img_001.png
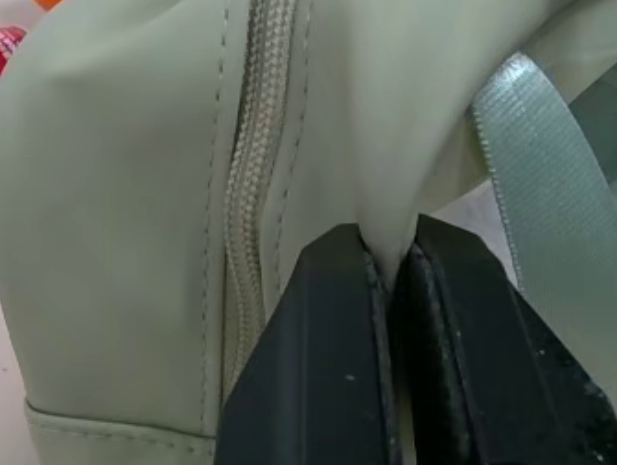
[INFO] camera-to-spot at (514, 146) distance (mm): 109
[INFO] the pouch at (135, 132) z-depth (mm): 113
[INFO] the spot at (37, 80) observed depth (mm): 115
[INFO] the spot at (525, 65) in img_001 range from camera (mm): 107
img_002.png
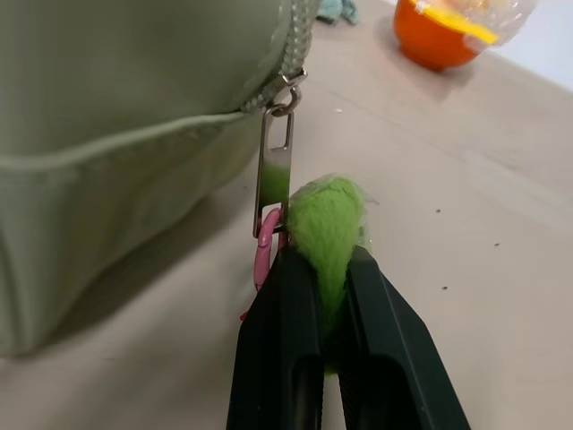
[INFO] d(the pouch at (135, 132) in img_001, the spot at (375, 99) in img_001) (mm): 40
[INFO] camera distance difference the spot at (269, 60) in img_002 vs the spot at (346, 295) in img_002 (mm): 20
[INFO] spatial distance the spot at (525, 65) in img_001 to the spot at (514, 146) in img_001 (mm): 12
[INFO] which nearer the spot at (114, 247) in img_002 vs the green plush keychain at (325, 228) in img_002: green plush keychain at (325, 228) in img_002
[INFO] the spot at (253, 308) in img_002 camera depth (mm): 67
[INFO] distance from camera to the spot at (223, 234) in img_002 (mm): 144
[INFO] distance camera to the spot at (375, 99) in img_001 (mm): 95
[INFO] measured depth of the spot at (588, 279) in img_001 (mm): 120
